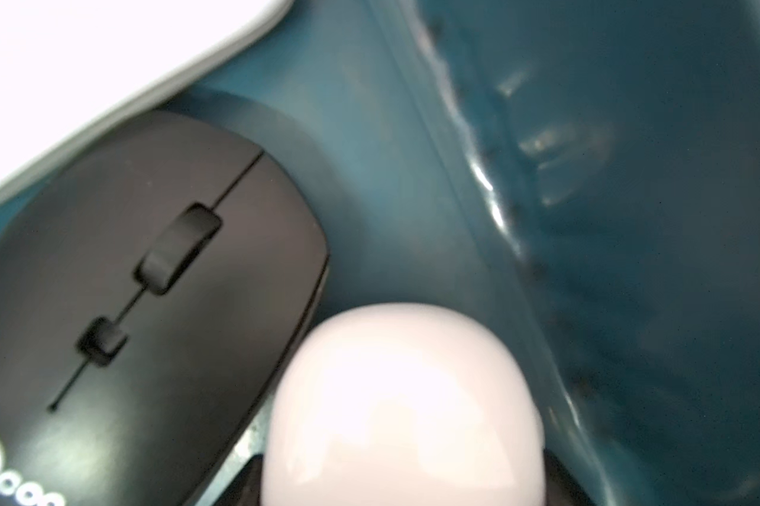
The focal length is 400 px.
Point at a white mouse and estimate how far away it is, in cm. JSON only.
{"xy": [404, 477], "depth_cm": 7.2}
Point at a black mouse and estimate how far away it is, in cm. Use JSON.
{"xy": [100, 356], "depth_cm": 7.3}
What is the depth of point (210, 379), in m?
0.077
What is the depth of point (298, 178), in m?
0.101
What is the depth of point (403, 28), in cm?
10.0
